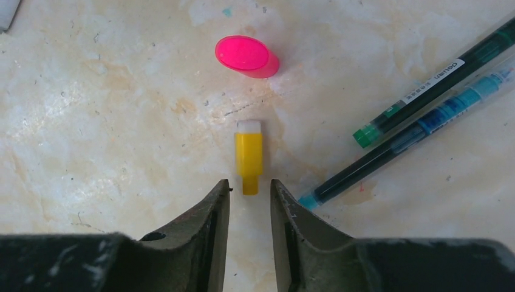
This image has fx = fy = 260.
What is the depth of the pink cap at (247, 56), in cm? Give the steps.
Real span ≈ 1.6 cm
Opposite edges: (241, 72), (255, 38)
Span in the image = sqrt((255 - 241)^2 + (72 - 38)^2) = 37 px
Distance = focal length * real span / span in the image = 260 * 1.6 / 37 = 11.2 cm
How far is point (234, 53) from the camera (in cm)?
11.9
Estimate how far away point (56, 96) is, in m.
0.18
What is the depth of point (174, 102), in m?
0.16
